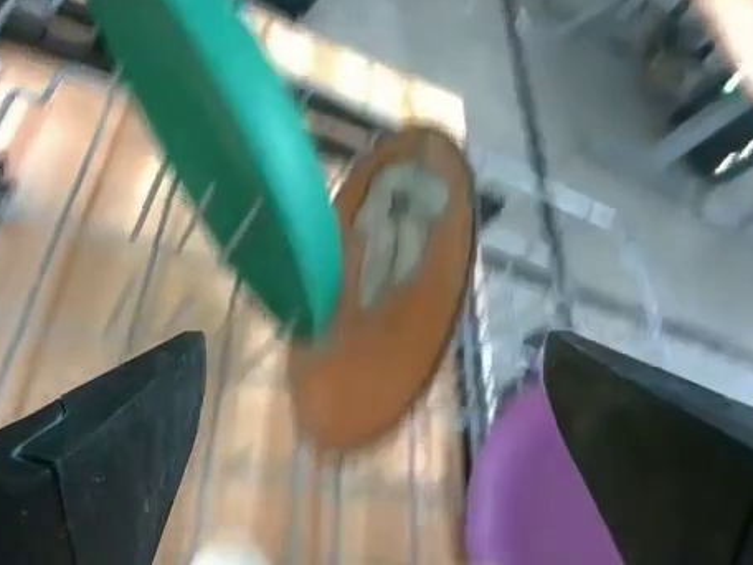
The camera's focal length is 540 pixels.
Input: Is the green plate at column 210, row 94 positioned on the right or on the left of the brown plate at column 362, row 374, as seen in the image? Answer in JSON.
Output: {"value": "left"}
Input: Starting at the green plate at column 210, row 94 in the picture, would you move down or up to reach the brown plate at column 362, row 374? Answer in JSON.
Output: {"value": "down"}
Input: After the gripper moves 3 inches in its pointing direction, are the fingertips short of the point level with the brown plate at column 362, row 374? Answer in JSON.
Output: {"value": true}
